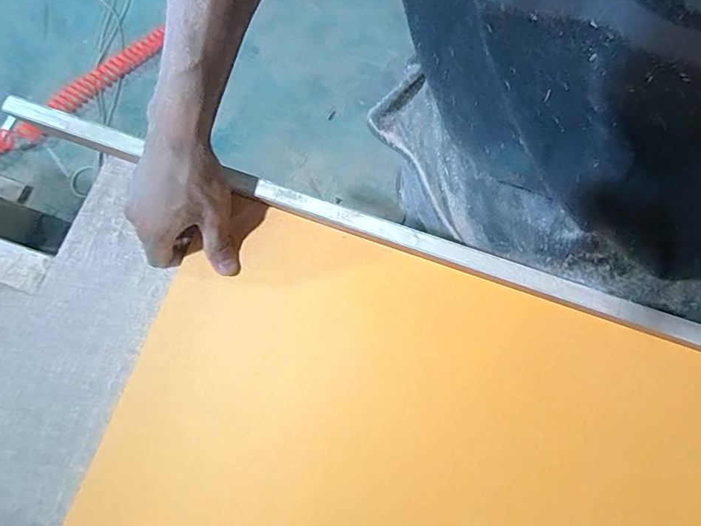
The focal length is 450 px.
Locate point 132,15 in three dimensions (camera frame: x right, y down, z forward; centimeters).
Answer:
(-68.1, -79.1, 145.3)

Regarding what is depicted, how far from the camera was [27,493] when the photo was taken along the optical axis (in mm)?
454

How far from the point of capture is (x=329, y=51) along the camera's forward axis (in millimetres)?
1342

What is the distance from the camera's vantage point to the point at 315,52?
1.322 meters

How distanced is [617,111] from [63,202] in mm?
1457

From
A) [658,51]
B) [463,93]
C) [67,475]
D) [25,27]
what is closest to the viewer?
[658,51]

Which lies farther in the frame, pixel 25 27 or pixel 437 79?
pixel 25 27

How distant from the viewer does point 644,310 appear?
371mm

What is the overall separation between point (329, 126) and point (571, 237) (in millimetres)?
1109

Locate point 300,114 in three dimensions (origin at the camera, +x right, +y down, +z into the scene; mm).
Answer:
(-141, -444, 1320)

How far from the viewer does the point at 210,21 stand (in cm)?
32.5

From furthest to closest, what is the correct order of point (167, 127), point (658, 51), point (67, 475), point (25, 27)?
point (25, 27) > point (67, 475) > point (167, 127) > point (658, 51)

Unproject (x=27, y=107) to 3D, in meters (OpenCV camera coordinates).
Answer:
(-0.301, -0.150, 0.454)

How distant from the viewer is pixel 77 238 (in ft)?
1.591

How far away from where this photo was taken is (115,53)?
1421 mm

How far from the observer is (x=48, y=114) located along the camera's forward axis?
45.6 cm

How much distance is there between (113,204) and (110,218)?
0.047 ft

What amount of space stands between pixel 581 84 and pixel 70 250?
48.5cm

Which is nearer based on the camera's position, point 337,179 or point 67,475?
point 67,475

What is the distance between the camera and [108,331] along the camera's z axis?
18.43 inches

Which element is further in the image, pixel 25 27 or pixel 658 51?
pixel 25 27

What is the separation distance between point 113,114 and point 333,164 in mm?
686

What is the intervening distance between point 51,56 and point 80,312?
4.315 ft
